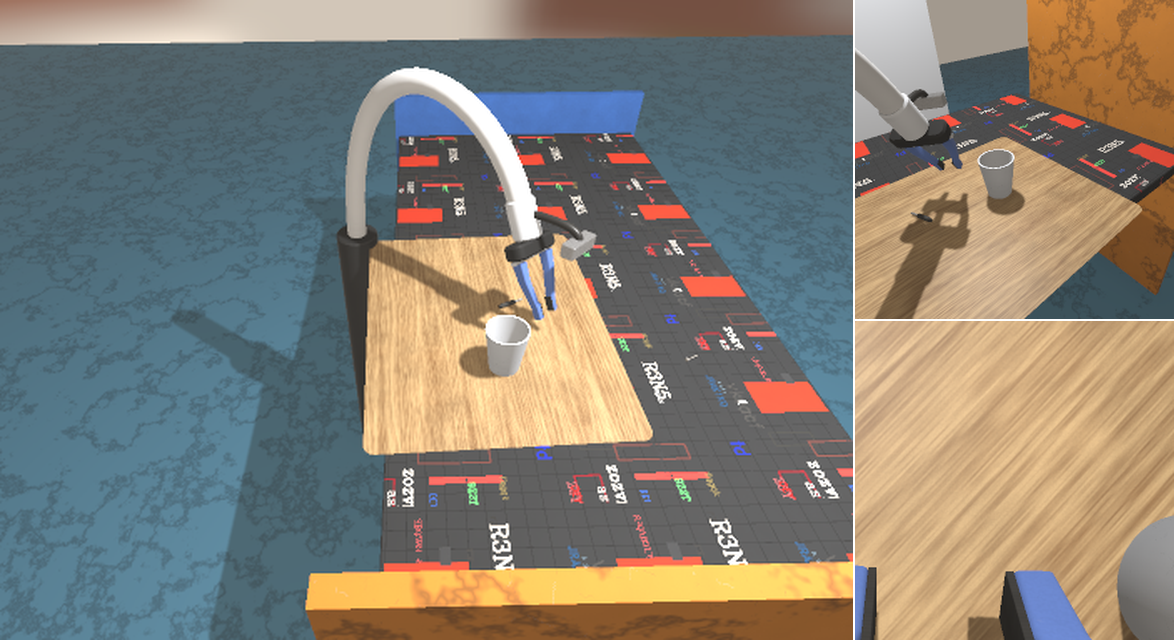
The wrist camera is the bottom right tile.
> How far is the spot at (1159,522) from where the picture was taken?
Looks like 7.9in.
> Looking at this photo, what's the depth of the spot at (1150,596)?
It's 6.9in away.
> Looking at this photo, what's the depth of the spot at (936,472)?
The spot at (936,472) sits about 7.1in away.
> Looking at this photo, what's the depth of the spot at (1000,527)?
7.3in or so.
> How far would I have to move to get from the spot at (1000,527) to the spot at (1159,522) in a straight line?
It's about 2.2in.
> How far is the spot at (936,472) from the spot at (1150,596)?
Around 3.0in, point to point.
